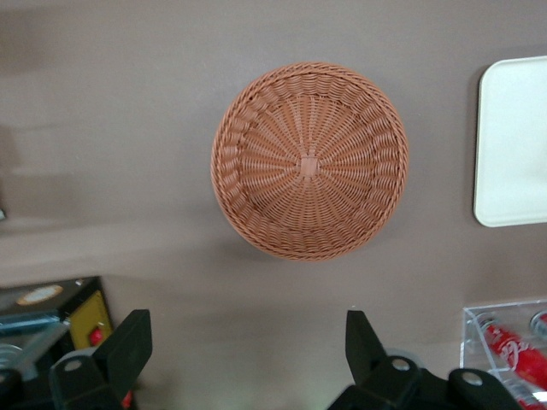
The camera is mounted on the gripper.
* **the basket at (x=308, y=161) vertical alignment error from the gripper's centerline, hand camera:** 6.7cm up
* **gripper advance to level with the basket at (x=308, y=161):** 38.3cm
* **the basket at (x=308, y=161) side relative to gripper (left/right):** Right
